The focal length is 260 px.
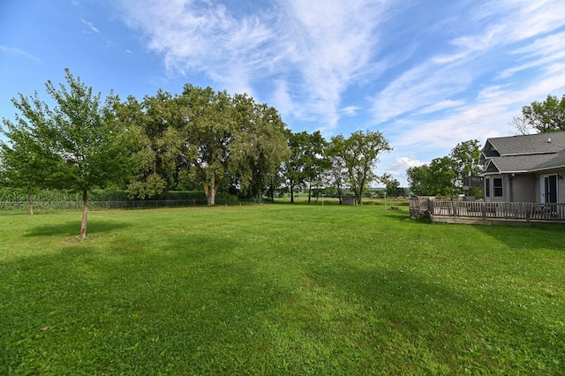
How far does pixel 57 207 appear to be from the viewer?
78.6ft

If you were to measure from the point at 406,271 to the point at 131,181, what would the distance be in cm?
2723

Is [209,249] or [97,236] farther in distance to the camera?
[97,236]

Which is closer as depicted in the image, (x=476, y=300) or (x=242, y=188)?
(x=476, y=300)

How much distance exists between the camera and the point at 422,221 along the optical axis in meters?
14.3

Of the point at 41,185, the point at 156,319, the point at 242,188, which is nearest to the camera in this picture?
the point at 156,319

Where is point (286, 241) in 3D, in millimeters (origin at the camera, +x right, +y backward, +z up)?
(138, -8867, -1854)

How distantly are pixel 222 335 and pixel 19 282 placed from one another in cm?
468

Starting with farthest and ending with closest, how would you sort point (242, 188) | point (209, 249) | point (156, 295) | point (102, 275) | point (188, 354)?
point (242, 188) → point (209, 249) → point (102, 275) → point (156, 295) → point (188, 354)

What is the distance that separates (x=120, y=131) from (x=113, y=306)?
7.64 m

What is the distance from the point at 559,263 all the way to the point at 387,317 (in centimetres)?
560

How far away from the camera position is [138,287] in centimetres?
479

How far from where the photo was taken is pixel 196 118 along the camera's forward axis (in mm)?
25734

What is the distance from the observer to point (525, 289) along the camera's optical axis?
459cm

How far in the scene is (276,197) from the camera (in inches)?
2072

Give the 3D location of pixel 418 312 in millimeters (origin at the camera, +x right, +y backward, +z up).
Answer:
(2033, -3807, -1849)

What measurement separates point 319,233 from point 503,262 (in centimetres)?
580

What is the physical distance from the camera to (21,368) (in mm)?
2627

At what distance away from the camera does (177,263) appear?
628 cm

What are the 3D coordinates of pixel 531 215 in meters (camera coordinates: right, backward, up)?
(11.02, -11.32, -1.23)

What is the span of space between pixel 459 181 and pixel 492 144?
64.0 feet

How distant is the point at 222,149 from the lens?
2830 cm

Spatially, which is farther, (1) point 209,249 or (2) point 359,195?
(2) point 359,195
